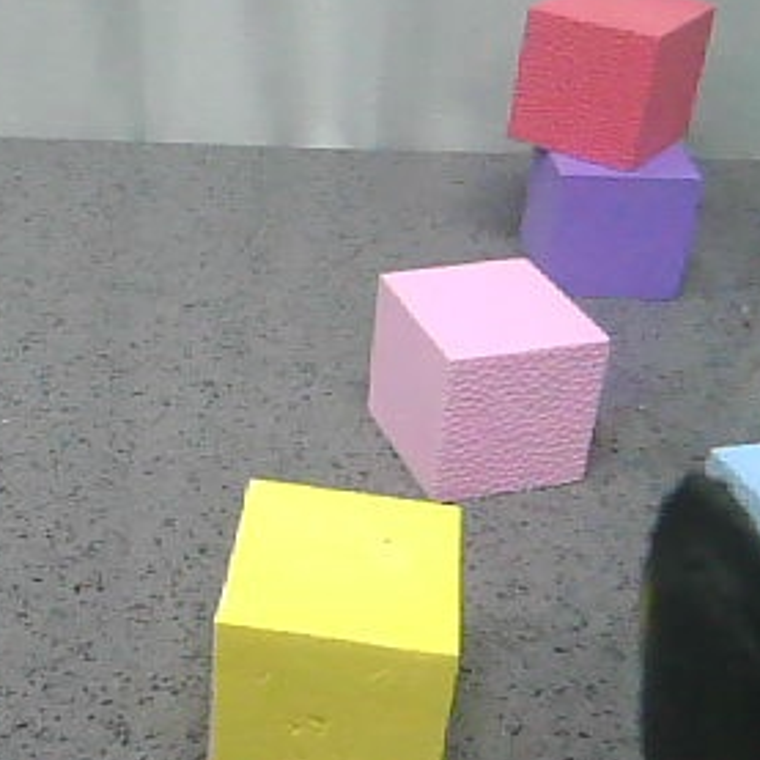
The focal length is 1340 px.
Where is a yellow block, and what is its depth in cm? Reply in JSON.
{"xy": [341, 596], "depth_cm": 33.8}
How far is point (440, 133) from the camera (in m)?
0.74
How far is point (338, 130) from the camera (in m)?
0.74
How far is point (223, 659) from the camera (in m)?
0.34
